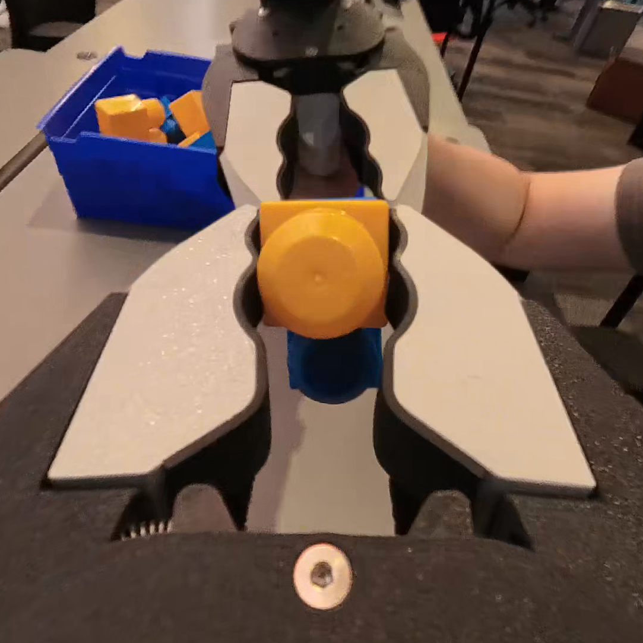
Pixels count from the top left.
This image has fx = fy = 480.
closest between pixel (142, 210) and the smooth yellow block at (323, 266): the smooth yellow block at (323, 266)
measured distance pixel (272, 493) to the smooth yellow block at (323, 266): 261 millimeters
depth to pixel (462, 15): 1978 millimeters
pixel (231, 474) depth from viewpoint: 77 millimeters
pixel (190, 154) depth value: 399 millimeters
